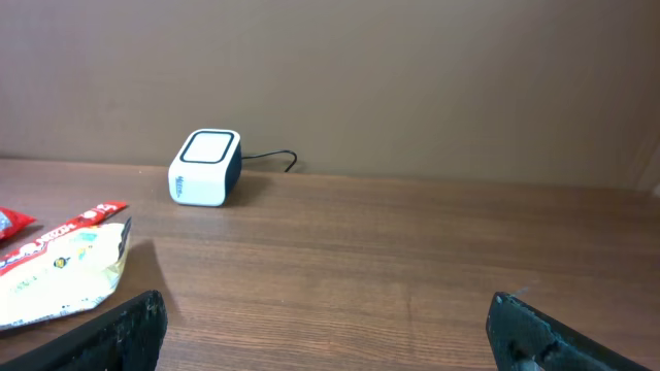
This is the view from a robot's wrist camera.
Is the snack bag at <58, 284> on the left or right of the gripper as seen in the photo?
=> I'm going with left.
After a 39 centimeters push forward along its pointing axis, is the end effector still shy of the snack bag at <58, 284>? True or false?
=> False.
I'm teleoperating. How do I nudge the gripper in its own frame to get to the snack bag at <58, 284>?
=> It's 25.1 centimeters to the left, 14.2 centimeters down and 16.8 centimeters forward.
